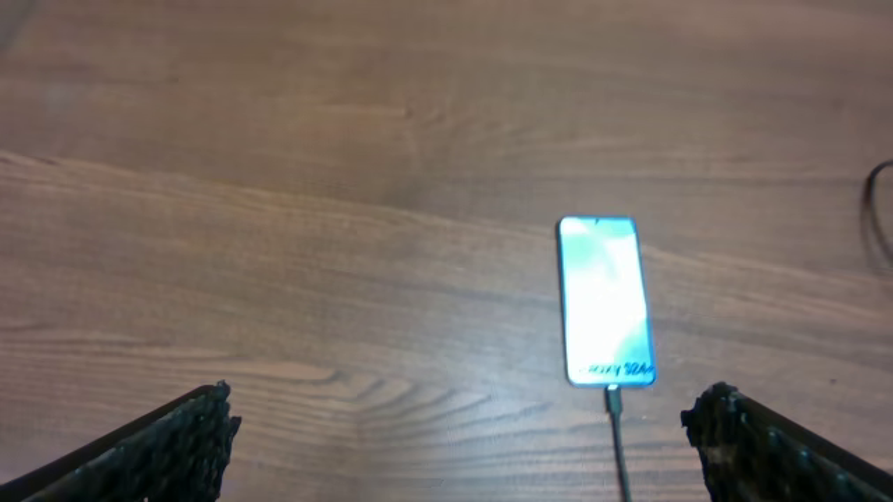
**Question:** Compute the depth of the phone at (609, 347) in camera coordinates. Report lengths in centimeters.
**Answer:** About 39.7 centimeters

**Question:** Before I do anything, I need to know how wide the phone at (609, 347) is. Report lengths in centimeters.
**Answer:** About 7.7 centimeters

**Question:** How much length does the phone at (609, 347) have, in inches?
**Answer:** About 6.2 inches

